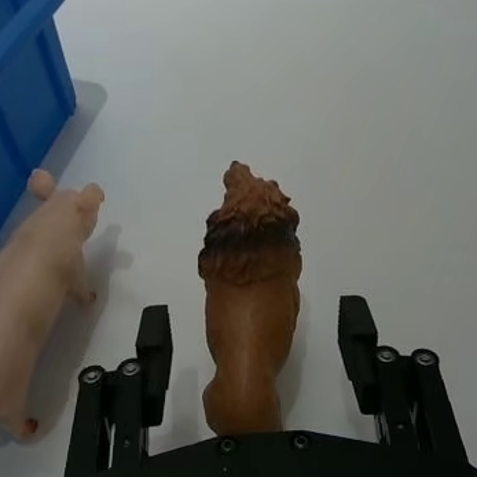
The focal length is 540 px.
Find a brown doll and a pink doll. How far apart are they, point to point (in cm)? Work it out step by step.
Brown doll: at (250, 264), depth ~ 16.2 cm
Pink doll: at (21, 311), depth ~ 17.1 cm
Difference in the image plane ~ 7.5 cm
Depth difference = 17.1 - 16.2 = 0.9 cm
Distance = sqrt(difference in the image plane**2 + depth difference**2) = sqrt(7.5**2 + 0.9**2) = 7.6 cm
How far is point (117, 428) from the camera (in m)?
0.129
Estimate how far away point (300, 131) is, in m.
0.292
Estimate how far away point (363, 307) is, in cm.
16.5
